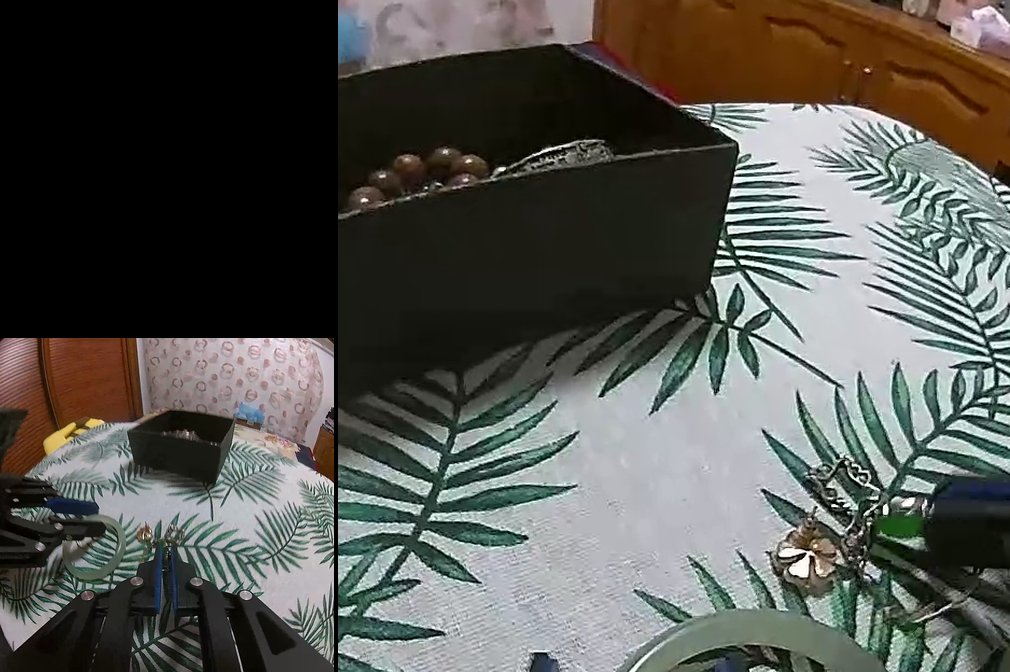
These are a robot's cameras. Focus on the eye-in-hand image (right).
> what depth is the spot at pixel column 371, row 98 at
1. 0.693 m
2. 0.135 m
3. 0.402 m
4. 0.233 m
4.
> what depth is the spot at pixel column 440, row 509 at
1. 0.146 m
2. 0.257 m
1.
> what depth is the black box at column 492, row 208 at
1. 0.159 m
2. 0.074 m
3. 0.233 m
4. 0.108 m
1.
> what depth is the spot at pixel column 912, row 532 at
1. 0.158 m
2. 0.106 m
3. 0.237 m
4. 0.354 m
1.
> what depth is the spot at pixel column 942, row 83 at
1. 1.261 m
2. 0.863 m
1.
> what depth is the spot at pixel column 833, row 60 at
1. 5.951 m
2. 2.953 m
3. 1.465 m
3.
